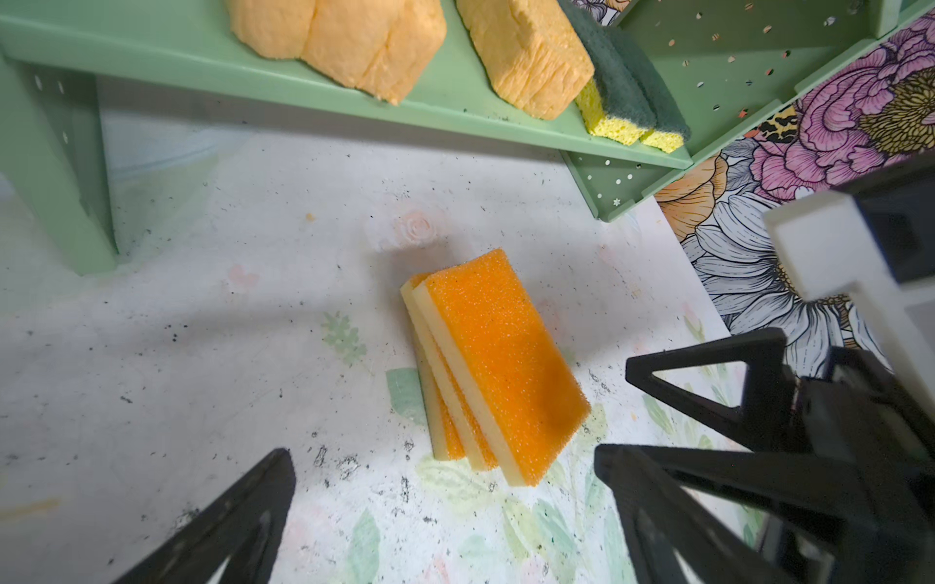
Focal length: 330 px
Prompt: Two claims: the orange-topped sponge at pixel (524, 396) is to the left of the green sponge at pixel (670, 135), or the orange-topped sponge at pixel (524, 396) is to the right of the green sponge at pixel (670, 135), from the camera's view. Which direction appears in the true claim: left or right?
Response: Left.

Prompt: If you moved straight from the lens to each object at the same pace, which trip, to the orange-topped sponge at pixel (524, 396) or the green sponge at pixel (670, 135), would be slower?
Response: The green sponge.

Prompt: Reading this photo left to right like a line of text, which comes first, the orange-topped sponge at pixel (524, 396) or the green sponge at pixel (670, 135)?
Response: The orange-topped sponge.

